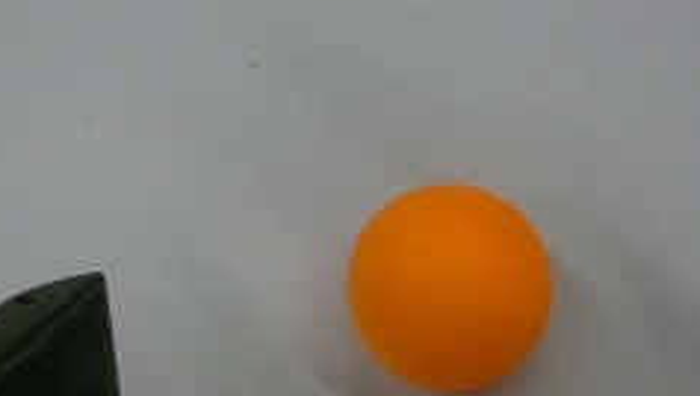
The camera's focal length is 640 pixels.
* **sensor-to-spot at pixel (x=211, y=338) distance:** 14 centimeters
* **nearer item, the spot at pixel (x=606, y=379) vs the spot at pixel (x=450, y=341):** The spot at pixel (x=450, y=341)
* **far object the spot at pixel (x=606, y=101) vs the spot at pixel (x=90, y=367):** The spot at pixel (x=606, y=101)
